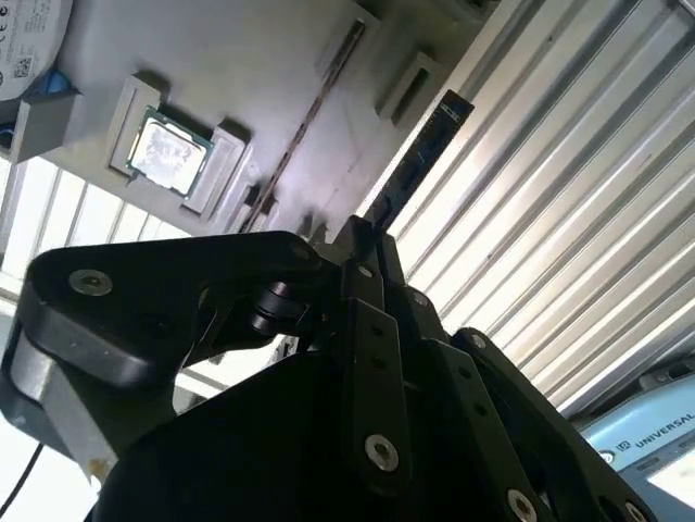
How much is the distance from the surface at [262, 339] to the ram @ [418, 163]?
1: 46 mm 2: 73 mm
2
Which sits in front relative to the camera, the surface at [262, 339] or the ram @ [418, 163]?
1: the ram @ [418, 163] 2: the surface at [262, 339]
2
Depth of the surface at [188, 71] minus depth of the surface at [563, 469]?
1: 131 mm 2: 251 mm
1
